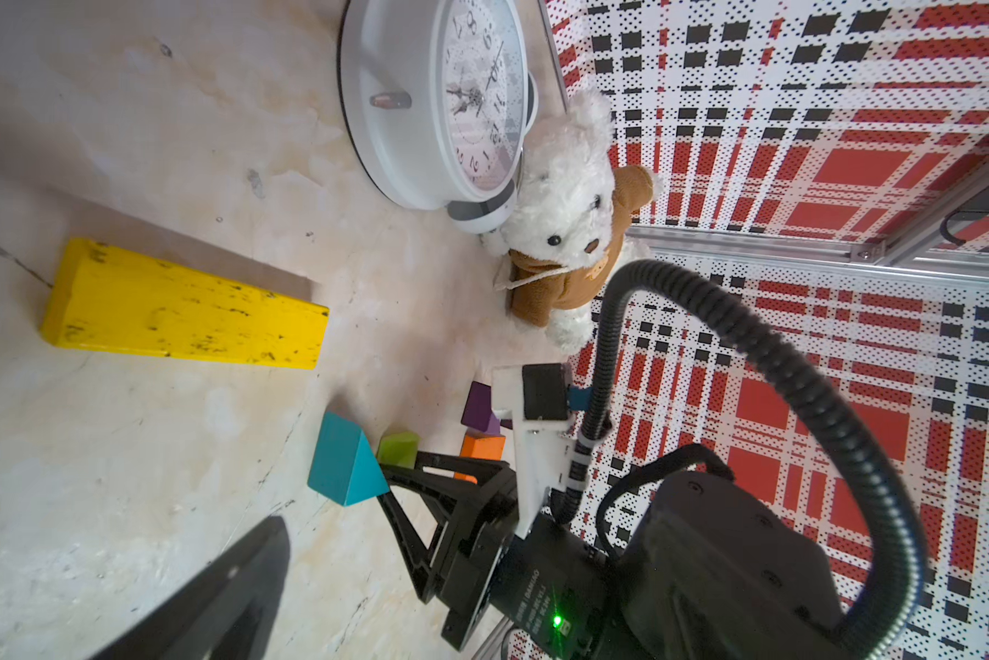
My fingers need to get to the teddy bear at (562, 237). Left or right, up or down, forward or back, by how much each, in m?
right by 0.081 m, up by 0.010 m, forward by 0.249 m
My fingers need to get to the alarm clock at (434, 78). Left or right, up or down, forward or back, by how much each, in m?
left by 0.014 m, up by 0.105 m, forward by 0.126 m
